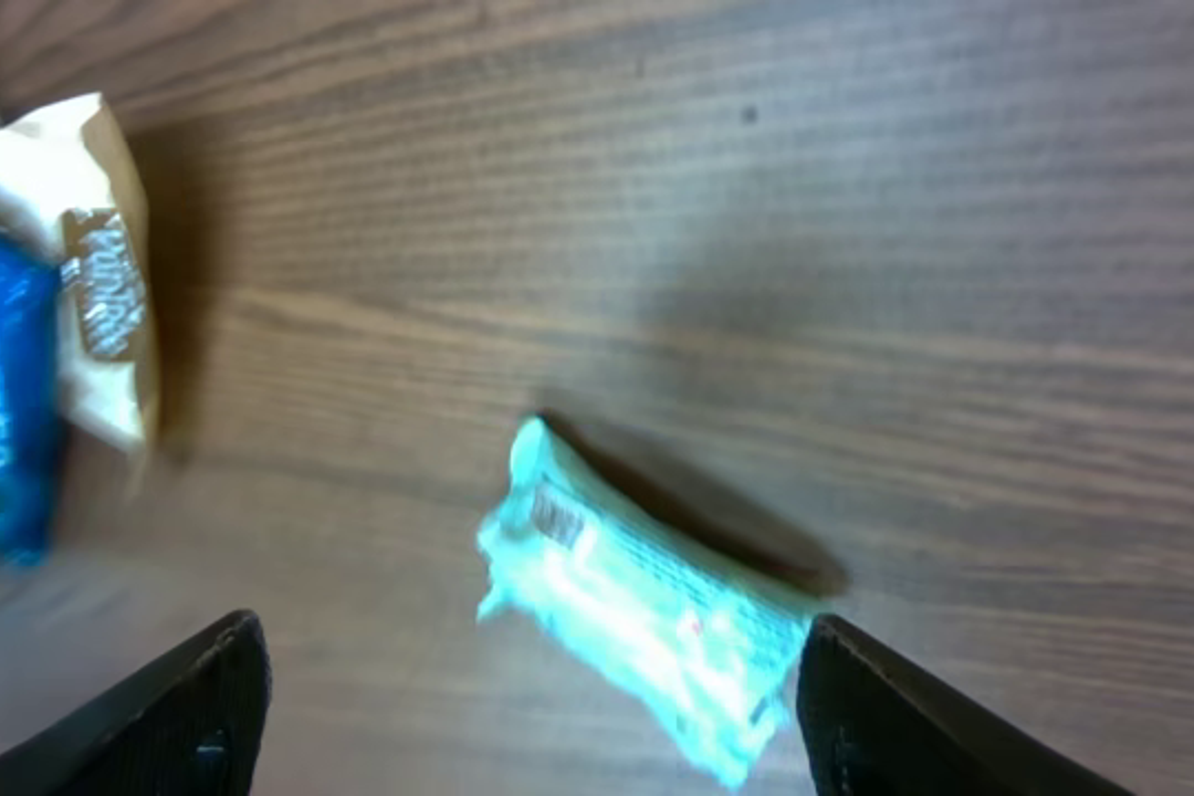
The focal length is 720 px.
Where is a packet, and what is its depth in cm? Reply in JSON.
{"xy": [660, 611], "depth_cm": 23.6}
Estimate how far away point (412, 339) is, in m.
0.284
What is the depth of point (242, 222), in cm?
29.7
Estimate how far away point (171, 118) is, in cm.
29.6
